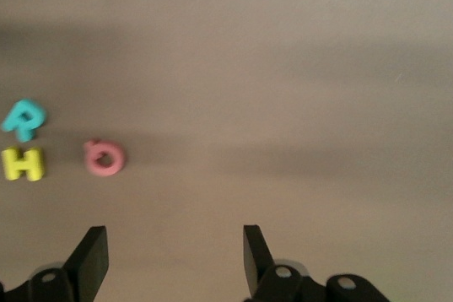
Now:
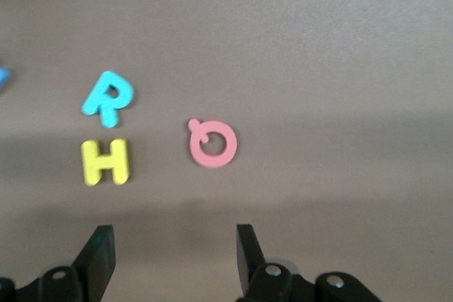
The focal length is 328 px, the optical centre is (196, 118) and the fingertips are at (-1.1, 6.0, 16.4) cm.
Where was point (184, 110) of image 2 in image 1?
[85, 132]
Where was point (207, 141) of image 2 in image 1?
[100, 157]
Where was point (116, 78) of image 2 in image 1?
[29, 106]
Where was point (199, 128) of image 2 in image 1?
[94, 148]
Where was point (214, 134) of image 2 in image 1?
[106, 152]
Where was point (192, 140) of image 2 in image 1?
[89, 156]
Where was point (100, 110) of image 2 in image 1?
[15, 130]
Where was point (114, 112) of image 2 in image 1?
[27, 131]
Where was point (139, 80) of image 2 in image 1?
[50, 106]
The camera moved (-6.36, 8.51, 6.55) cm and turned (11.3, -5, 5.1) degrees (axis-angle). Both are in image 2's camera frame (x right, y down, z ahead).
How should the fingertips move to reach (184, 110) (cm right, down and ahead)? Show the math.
Match in image 1: (85, 132)
Lens distortion: small
Corrected for the turn = (85, 132) rotated by (-11.3, 5, -5.1) degrees = (118, 206)
Disparity in y = 206 − 110 = 96 px
Pixels from centre = 206 − 118 = 88 px
Depth = (focal length × move down − pixels from centre × move ahead) ÷ disparity = (328 × 8.51 − 88 × 6.55) ÷ 96 = (2791.28 − 576.4) ÷ 96 = 2214.88 ÷ 96 = 23.1 cm
Right of the camera = (x − centre x) × depth ÷ focal length = (184 − 196) × 23.1 ÷ 328 = -0.8 cm
Down from the camera = (y − centre y) × depth ÷ focal length = (110 − 118) × 23.1 ÷ 328 = -0.6 cm
Offset = (right, down, depth) − fingertips = (-0.8, -0.6, 23.1) − (-1.1, 6.0, 16.4) = (0.3, -6.6, 6.7) cm
Between the fingers? no
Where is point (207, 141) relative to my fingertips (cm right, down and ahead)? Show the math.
Match in image 1: (100, 157)
Lens distortion: small
Corrected for the turn = (100, 157) rotated by (-11.3, 5, -5.1) degrees = (134, 231)
Disparity in y = 231 − 141 = 90 px
Pixels from centre = 231 − 118 = 113 px
Depth = (focal length × move down − pixels from centre × move ahead) ÷ disparity = (328 × 8.51 − 113 × 6.55) ÷ 90 = (2791.28 − 740.15) ÷ 90 = 2051.13 ÷ 90 = 22.8 cm
Right of the camera = (x − centre x) × depth ÷ focal length = (207 − 196) × 22.8 ÷ 328 = 0.8 cm
Down from the camera = (y − centre y) × depth ÷ focal length = (141 − 118) × 22.8 ÷ 328 = 1.6 cm
Offset = (right, down, depth) − fingertips = (0.8, 1.6, 22.8) − (-1.1, 6.0, 16.4) = (1.9, -4.4, 6.4) cm
Between the fingers? no
